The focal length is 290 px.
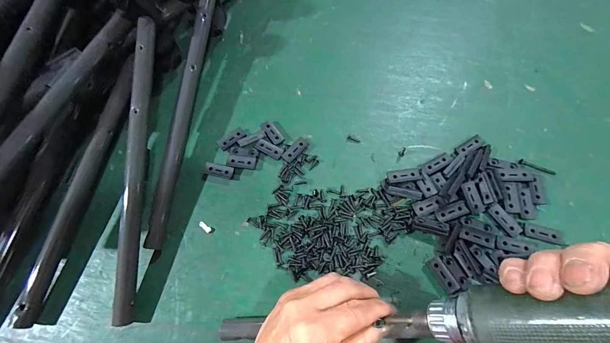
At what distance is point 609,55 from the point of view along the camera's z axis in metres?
0.39

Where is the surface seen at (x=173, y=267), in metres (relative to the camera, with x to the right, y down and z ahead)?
(-0.141, 0.103, 0.309)

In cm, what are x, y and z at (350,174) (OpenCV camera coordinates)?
(5.3, 0.4, 33.8)

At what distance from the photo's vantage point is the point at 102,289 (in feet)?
1.01

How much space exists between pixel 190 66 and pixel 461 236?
0.36 metres

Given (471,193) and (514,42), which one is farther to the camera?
(514,42)

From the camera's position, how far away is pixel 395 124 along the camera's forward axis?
0.36 m

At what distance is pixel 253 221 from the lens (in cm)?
32.2

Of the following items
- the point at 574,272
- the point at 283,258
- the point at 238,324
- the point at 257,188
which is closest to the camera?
the point at 574,272

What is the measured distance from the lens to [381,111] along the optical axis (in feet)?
1.21

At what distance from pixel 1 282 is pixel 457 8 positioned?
0.67 m

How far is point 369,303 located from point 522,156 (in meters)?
0.26

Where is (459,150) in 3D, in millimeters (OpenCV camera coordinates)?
(180, -24, 337)

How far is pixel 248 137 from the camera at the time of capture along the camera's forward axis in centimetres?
35.4

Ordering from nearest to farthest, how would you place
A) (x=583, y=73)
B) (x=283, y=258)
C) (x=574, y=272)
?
(x=574, y=272) → (x=283, y=258) → (x=583, y=73)

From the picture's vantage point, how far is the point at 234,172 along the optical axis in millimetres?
342

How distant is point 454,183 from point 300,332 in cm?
22.4

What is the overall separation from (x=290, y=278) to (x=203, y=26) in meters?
0.32

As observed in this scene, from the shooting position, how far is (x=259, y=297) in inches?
11.62

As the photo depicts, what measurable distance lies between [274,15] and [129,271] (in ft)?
1.27

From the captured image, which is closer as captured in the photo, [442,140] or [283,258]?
[283,258]

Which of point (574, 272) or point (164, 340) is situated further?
point (164, 340)

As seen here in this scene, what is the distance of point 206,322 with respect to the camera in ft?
0.94
